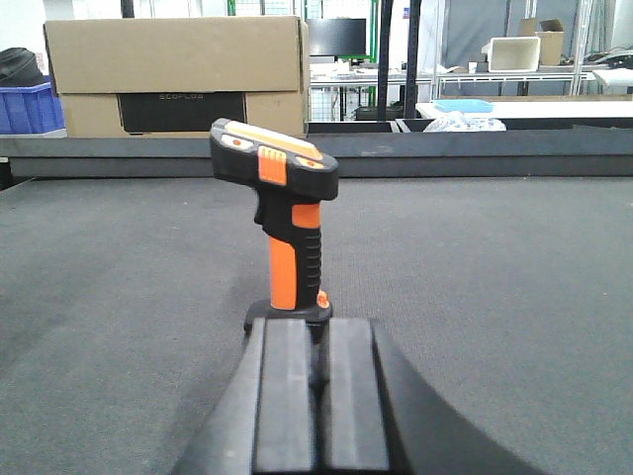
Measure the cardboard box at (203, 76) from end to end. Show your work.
Physical size ≈ 49.4 cm
Edges: (52, 76), (308, 76)
Size in pixels = 308 - 52 = 256 px
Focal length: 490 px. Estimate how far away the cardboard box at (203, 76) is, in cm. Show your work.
Distance = focal length * physical size / size in pixels = 490 * 49.4 / 256 = 94.6 cm
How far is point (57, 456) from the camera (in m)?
0.306
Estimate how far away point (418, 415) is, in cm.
7.8
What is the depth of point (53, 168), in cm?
99.8
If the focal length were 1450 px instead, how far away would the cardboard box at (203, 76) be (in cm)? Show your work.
Distance = focal length * physical size / size in pixels = 1450 * 49.4 / 256 = 279.8 cm
